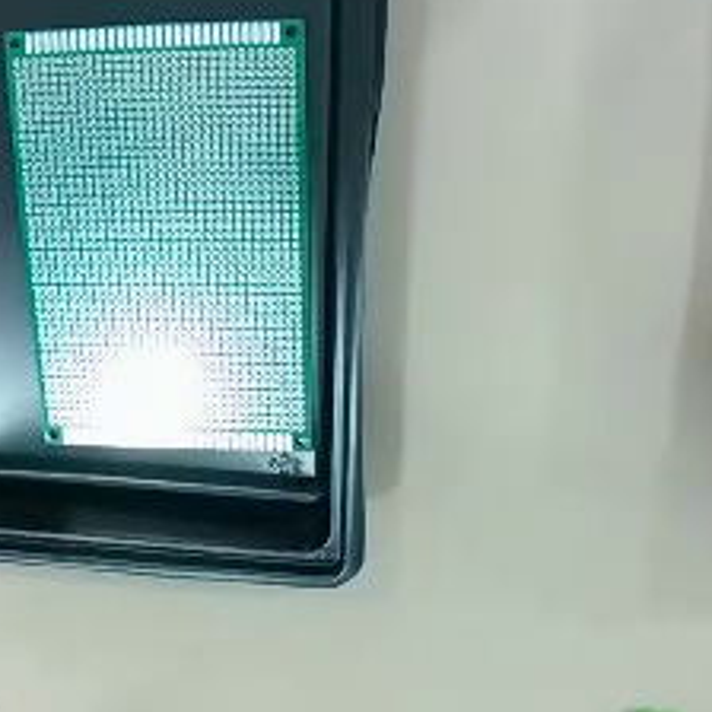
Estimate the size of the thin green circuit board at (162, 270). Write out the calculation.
Actual span ~ 11.9 cm
Edge pixels: (154, 27), (168, 447)
Span in the image = sqrt((168 - 154)**2 + (447 - 27)**2) = 420 px
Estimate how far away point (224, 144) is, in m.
0.290
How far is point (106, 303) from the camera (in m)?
0.313
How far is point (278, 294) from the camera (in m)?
0.305
